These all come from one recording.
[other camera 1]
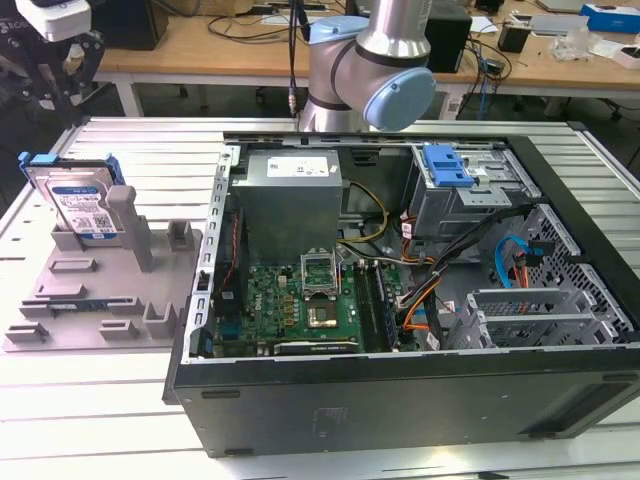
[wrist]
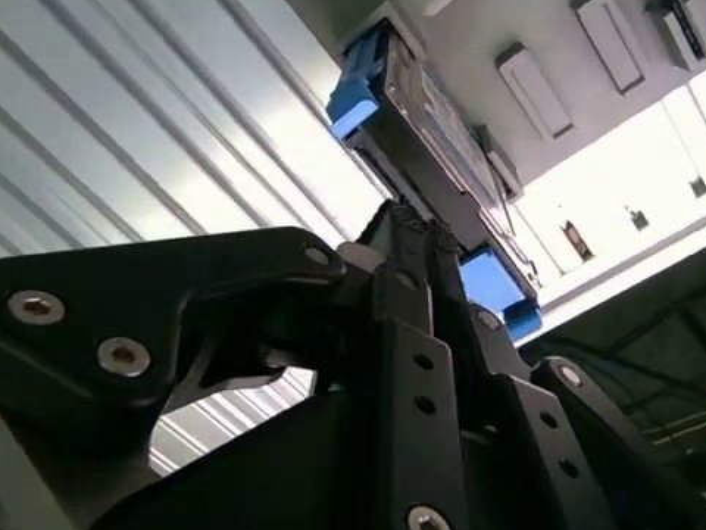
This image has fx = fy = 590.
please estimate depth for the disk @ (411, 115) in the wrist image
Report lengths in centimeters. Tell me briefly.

19.8 cm from the camera.

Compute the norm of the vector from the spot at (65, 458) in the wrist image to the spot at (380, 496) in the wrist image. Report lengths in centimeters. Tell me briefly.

Around 3.7 cm, point to point.

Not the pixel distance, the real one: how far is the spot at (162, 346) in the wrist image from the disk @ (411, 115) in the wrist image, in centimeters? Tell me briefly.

About 14.3 cm apart.

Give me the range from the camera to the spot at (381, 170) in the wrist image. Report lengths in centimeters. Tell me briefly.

20.3 cm.

